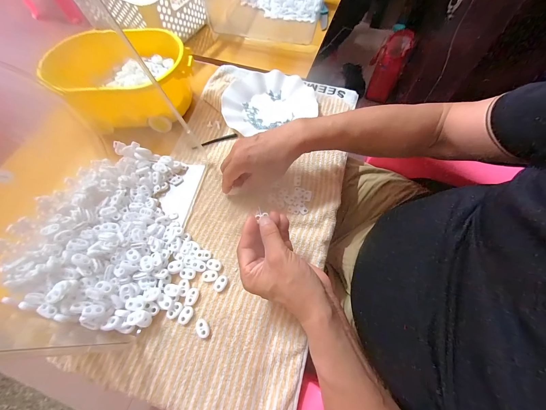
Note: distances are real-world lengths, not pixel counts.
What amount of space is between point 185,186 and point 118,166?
17.3 centimetres

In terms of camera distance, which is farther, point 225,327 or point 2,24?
point 2,24

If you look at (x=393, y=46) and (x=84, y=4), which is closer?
(x=84, y=4)

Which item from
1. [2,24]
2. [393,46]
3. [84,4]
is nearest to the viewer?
[84,4]

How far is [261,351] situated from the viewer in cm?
29.4

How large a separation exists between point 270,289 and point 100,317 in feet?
0.723

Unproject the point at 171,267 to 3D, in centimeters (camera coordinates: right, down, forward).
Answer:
(-14.5, 8.9, 33.0)

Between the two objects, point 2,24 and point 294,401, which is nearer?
point 294,401

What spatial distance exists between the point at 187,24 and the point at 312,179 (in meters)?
0.502

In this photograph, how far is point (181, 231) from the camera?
0.352 meters

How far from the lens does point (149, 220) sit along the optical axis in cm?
35.1

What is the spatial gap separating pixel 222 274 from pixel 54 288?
0.194 metres

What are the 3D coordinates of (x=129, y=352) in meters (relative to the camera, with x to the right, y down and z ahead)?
(-0.183, 0.188, 0.294)

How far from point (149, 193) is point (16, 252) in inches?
6.47

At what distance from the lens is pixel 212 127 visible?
457mm

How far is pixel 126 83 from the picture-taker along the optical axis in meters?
0.437

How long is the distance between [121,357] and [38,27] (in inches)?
94.32

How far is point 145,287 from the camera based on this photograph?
1.017 feet

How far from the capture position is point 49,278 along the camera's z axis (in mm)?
282

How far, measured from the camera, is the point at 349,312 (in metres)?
0.354

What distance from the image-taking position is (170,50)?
438 mm

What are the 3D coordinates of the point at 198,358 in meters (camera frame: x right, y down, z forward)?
(-0.094, 0.193, 0.291)

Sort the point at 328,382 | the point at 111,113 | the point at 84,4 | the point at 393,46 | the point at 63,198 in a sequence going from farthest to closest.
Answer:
the point at 393,46
the point at 84,4
the point at 111,113
the point at 63,198
the point at 328,382
